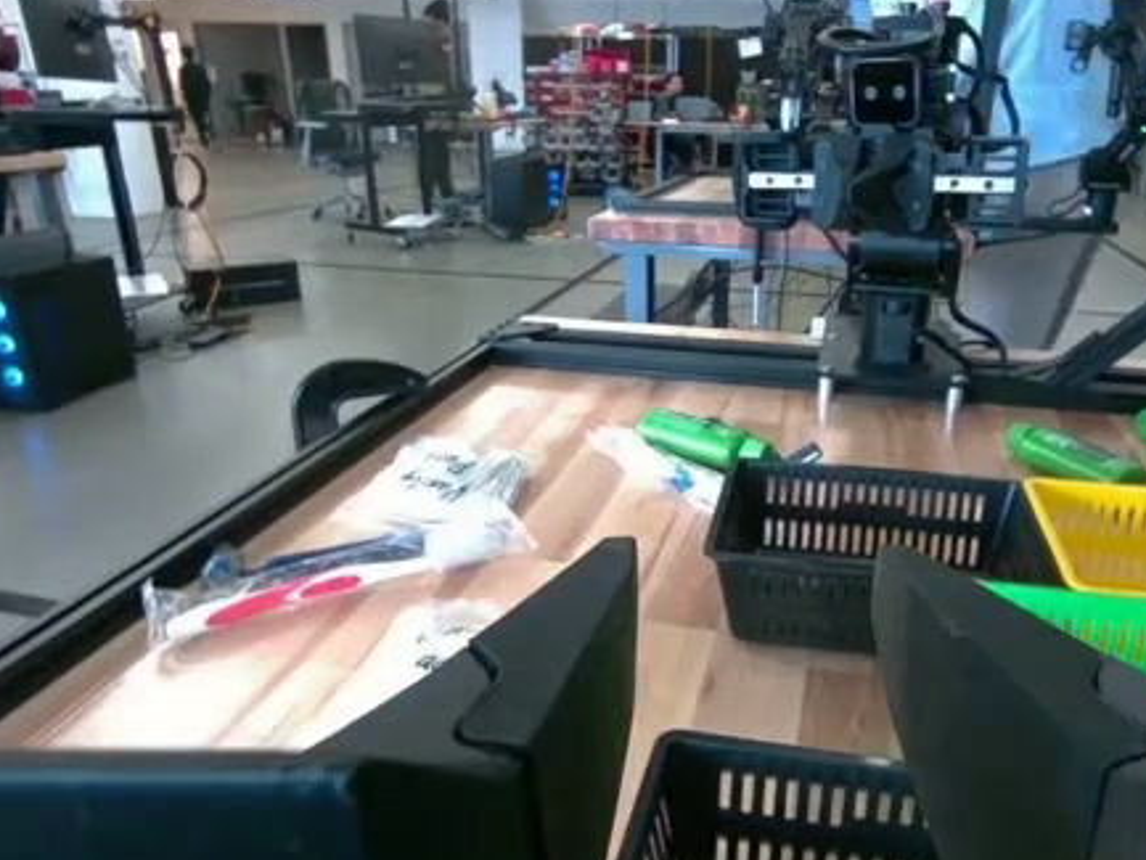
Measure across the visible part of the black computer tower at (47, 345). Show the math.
Physical size ~ 44.2 cm
Edge pixels: (31, 270), (60, 405)
Size in pixels = sqrt((60 - 31)**2 + (405 - 270)**2) = 138 px
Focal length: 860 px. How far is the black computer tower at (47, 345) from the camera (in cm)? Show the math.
Depth = focal length * physical size / size in pixels = 860 * 44.2 / 138 = 275.4 cm
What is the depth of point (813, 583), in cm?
36.7
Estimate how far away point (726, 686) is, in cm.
37.3
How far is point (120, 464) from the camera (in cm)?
243.1
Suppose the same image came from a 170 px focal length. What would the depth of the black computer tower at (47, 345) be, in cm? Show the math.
Depth = focal length * physical size / size in pixels = 170 * 44.2 / 138 = 54.4 cm
